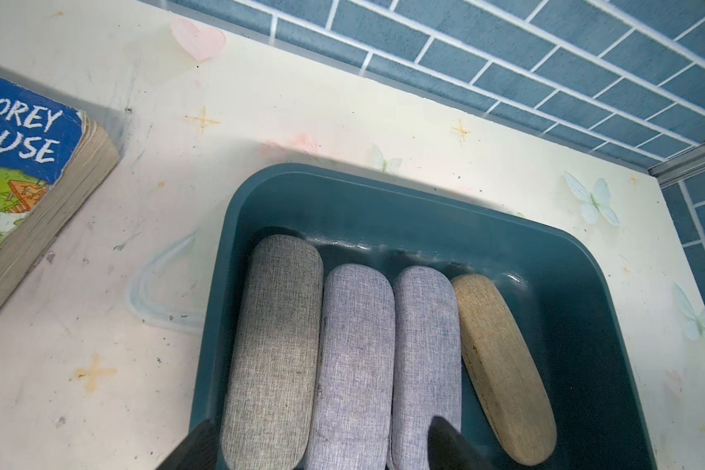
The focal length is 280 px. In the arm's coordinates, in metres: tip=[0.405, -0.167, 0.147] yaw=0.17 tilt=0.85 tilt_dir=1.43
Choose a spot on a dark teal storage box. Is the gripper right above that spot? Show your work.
Dark teal storage box: pixel (387, 227)
Where the gripper would land: (274, 393)
Gap right in the picture ≈ 0.097 m
Gap up in the picture ≈ 0.127 m
Picture right, in the arm's axes = (cos(yaw), sin(yaw)) = (cos(0.17), sin(0.17)) = (0.986, 0.169)
Picture up, in the arm's axes = (-sin(yaw), cos(yaw)) = (-0.169, 0.986)
Move = gap right · picture right + gap up · picture up = 0.097 · (0.986, 0.169) + 0.127 · (-0.169, 0.986) = (0.074, 0.142) m
New position = tip + move = (0.405, -0.167) + (0.074, 0.142) = (0.479, -0.025) m
Distance to move = √(0.074² + 0.142²) = 0.160 m
Lined up (within 0.02 m)? 0.160 ≥ 0.02, so no
